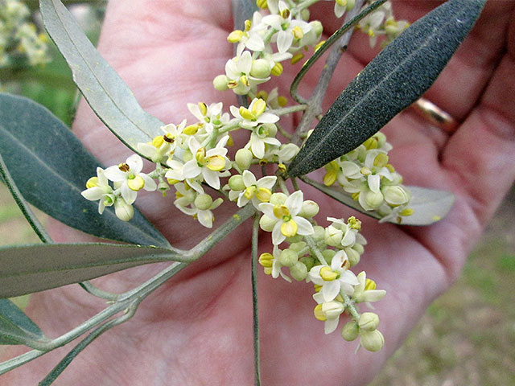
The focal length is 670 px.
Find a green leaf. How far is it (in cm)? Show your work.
Position in the image: (418, 203)
Opposite edges: (301, 178), (449, 209)
Apparent size = √((449 - 301)² + (209 - 178)²) = 151 px
Physical size ≈ 3.7 cm
Depth = focal length · physical size / apparent size = 670 · 3.7 / 151 = 16.4 cm
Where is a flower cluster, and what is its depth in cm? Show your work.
Position in the image: (371, 179)
Opposite edges: (346, 153), (406, 215)
Apparent size = √((406 - 346)² + (215 - 153)²) = 86 px
Physical size ≈ 1.7 cm
Depth = focal length · physical size / apparent size = 670 · 1.7 / 86 = 13.2 cm
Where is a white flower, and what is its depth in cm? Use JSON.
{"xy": [287, 218], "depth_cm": 11.8}
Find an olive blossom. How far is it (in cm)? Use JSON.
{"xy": [130, 178], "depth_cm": 12.3}
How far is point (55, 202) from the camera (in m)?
0.14
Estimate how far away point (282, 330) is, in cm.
16.2
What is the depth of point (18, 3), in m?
0.23
